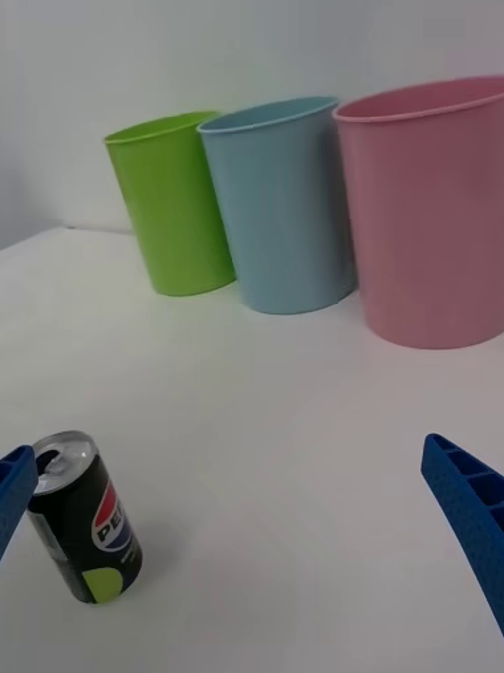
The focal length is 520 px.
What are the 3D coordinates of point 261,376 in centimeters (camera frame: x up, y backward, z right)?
(-3.9, -52.9, 1.0)

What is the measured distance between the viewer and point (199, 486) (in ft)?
1.363

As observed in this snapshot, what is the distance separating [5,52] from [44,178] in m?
0.259

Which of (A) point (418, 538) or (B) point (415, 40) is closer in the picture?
(A) point (418, 538)

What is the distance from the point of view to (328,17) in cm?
57.8

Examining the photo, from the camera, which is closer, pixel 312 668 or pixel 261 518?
pixel 312 668

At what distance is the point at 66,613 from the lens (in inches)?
13.39

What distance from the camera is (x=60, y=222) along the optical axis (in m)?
1.176

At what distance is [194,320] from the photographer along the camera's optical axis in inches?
25.87

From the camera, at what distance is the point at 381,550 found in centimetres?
34.1

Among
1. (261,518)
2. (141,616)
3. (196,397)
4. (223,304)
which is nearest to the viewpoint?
(141,616)

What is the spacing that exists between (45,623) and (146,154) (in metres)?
0.500

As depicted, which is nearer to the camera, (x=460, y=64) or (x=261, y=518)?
(x=261, y=518)

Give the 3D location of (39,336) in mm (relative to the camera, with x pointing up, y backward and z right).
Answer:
(0, -704, -292)

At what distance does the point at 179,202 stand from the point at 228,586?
1.533 ft

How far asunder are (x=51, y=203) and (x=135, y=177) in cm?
60.8

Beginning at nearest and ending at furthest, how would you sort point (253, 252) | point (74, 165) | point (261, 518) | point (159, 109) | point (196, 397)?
point (261, 518) → point (196, 397) → point (253, 252) → point (159, 109) → point (74, 165)

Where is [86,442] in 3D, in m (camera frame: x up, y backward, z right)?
(-0.065, -0.320, -0.102)

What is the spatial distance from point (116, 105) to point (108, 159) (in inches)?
4.61

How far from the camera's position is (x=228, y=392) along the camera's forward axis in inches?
20.27

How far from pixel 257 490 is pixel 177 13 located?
645 millimetres

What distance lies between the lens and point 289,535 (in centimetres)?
36.2

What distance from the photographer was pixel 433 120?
395mm
